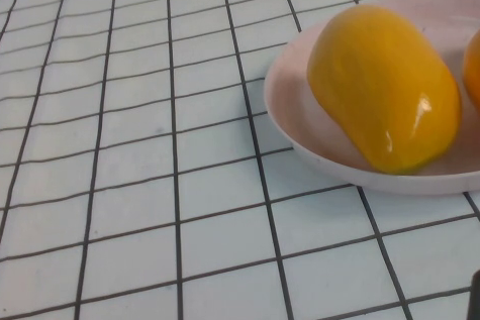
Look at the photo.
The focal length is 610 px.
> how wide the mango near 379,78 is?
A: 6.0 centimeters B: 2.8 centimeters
A
